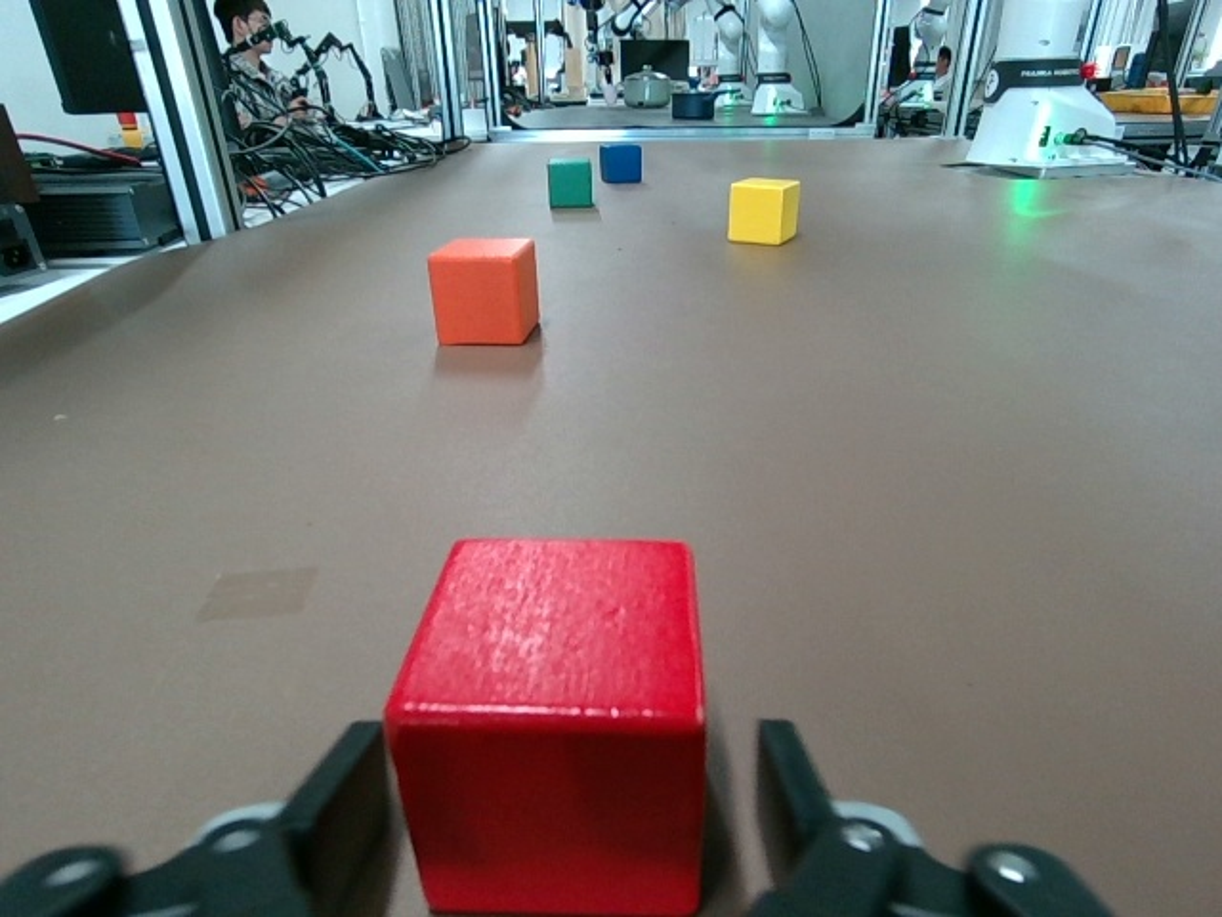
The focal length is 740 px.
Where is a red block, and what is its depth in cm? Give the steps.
Position in the image: (545, 707)
Edges: (386, 727), (703, 727)
Span in pixels = 703 - 386 = 317 px
Real span ≈ 4.9 cm
Distance from the camera = focal length × real span / span in pixels = 740 × 4.9 / 317 = 11.4 cm
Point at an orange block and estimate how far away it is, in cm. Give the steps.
Position in the image: (482, 277)
Edges: (432, 292), (537, 292)
Span in pixels = 537 - 432 = 105 px
Real span ≈ 5.8 cm
Distance from the camera = focal length × real span / span in pixels = 740 × 5.8 / 105 = 40.9 cm
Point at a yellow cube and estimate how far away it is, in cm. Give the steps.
Position in the image: (760, 201)
Edges: (729, 209), (798, 213)
Span in pixels = √((798 - 729)² + (213 - 209)²) = 69 px
Real span ≈ 6.2 cm
Distance from the camera = focal length × real span / span in pixels = 740 × 6.2 / 69 = 66.5 cm
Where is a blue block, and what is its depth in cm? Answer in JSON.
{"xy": [617, 157], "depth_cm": 105.2}
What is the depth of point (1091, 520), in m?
0.245
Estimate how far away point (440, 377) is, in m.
0.376
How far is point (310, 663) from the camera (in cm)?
19.1
